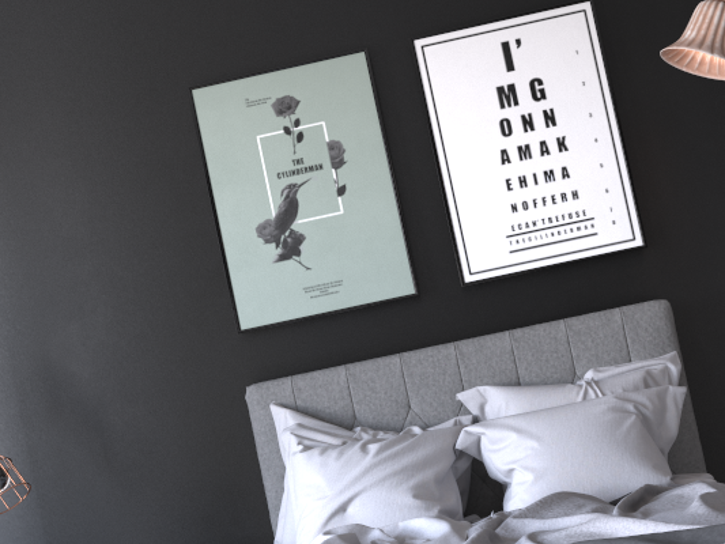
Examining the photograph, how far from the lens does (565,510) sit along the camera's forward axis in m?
3.85

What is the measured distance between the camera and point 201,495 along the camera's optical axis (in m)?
5.16

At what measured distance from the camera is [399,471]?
4407mm

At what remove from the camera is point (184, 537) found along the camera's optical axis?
16.9 feet

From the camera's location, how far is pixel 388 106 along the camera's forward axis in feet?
17.0

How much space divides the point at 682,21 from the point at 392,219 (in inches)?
58.4

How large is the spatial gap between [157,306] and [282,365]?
0.60 m

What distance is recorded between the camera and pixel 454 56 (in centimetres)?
510

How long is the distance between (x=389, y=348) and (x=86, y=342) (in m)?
1.31

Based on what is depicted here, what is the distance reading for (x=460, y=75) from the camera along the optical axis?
510 centimetres

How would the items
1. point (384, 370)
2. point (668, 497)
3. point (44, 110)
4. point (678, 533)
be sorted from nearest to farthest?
point (678, 533), point (668, 497), point (384, 370), point (44, 110)

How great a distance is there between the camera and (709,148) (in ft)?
16.6

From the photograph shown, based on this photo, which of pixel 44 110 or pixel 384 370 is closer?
pixel 384 370

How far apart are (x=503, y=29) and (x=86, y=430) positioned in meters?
2.47

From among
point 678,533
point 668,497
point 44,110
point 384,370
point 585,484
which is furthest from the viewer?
point 44,110

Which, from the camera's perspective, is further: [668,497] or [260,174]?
[260,174]

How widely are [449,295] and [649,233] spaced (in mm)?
881

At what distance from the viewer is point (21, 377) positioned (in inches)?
206

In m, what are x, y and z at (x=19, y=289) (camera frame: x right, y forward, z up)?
(-1.49, 5.26, -0.07)

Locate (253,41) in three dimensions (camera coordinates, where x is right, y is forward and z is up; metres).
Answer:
(-0.47, 5.23, 0.99)

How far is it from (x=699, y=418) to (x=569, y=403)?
0.70m

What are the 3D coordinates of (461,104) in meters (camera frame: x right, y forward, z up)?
(0.42, 5.09, 0.71)

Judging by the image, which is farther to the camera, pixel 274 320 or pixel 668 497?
pixel 274 320
